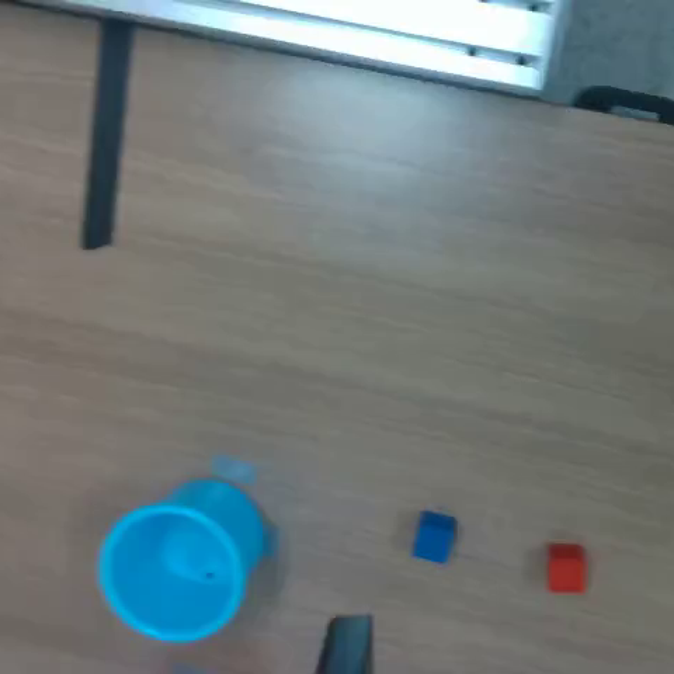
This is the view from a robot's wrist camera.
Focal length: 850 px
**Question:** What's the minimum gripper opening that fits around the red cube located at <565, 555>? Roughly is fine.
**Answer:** 26 millimeters.

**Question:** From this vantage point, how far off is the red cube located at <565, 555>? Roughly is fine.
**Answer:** 607 millimeters.

